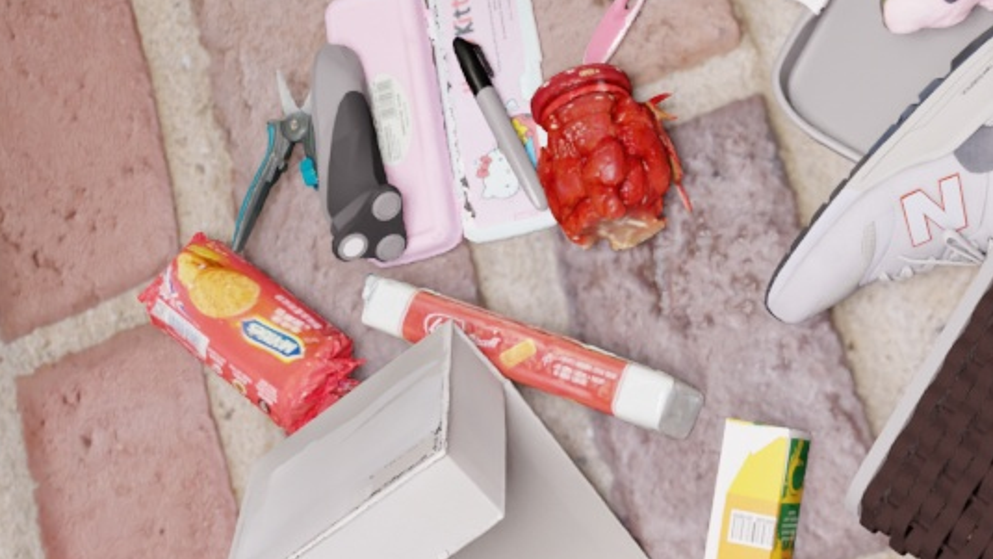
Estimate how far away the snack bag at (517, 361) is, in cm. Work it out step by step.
Edges: (361, 295), (698, 416)
Real size ≈ 23.4 cm
Size in pixels = √((698 - 361)² + (416 - 295)²) = 358 px
Focal length ≈ 1700 px
Distance = focal length × real size / size in pixels = 1700 × 23.4 / 358 = 111.1 cm
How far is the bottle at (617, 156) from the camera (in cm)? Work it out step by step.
Edges: (612, 65), (612, 248)
Real size ≈ 12.0 cm
Size in pixels = 248 - 65 = 183 px
Distance = focal length × real size / size in pixels = 1700 × 12.0 / 183 = 111.5 cm
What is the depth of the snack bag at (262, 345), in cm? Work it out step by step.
Edges: (171, 260), (339, 399)
Real size ≈ 15.3 cm
Size in pixels = √((339 - 171)² + (399 - 260)²) = 218 px
Distance = focal length × real size / size in pixels = 1700 × 15.3 / 218 = 119.3 cm
